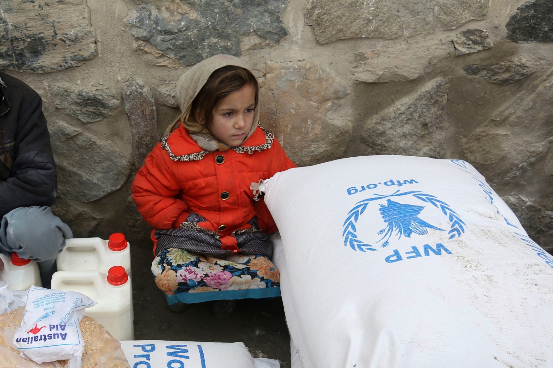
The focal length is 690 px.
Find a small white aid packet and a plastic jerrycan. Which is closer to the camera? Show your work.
Small white aid packet: pixel (52, 325), depth ≈ 124.1 cm
Plastic jerrycan: pixel (103, 298), depth ≈ 153.6 cm
Comparison: 124.1 < 153.6
Answer: small white aid packet
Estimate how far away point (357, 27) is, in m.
1.635
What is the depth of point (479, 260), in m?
1.170
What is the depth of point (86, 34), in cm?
162.5
